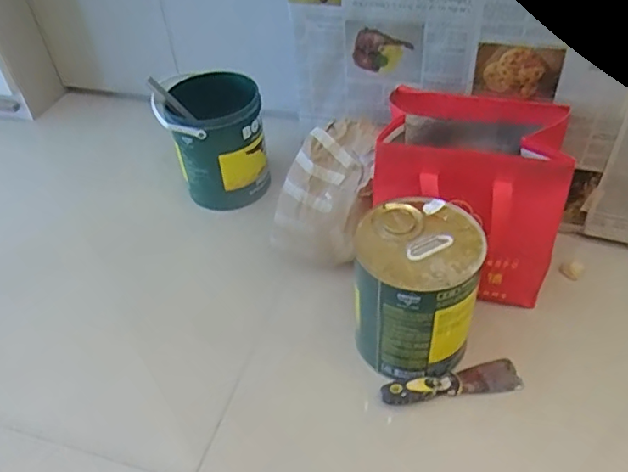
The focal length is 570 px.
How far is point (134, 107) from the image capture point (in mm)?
1192

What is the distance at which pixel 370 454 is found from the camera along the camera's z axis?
0.716m

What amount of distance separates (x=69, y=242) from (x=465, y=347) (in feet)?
2.382

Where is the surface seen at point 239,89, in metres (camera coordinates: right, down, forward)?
(-0.133, -0.262, 1.014)

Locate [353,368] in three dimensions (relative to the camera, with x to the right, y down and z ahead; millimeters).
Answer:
(54, 180, 775)

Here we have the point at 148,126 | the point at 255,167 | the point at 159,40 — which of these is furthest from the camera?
the point at 159,40

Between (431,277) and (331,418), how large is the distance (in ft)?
0.779

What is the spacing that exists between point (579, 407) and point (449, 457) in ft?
0.621

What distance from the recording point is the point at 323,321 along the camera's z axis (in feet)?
2.722

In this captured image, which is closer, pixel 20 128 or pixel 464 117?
pixel 464 117

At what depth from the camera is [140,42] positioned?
62.96 inches

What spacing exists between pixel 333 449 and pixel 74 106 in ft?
3.340

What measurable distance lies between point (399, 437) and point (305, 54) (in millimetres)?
567

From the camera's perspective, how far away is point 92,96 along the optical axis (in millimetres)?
1314

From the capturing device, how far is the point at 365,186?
0.828m

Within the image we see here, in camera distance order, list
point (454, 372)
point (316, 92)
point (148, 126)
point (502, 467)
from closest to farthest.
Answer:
point (502, 467) < point (454, 372) < point (316, 92) < point (148, 126)

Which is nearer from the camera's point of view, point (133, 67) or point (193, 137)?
point (193, 137)

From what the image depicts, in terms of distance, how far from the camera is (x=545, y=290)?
868 millimetres

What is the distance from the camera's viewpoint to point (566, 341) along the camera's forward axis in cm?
81.3

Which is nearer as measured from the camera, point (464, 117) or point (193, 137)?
point (464, 117)

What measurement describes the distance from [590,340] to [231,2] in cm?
123.7

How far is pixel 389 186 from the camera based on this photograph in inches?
31.22

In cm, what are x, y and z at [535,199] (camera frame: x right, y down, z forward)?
(28.7, -4.7, 73.3)
